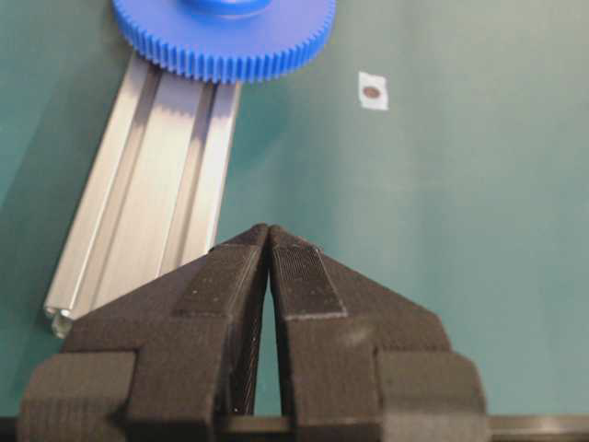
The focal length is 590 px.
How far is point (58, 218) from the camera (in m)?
0.302
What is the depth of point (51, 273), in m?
0.283
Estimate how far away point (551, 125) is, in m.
0.396
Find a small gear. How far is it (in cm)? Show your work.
Position in the image: (209, 40)
Edges: (129, 41), (326, 41)
Size in pixels = 326 - 129 = 197 px
Actual size: about 11.2 cm
Depth = focal length * actual size / size in pixels = 590 * 11.2 / 197 = 33.5 cm
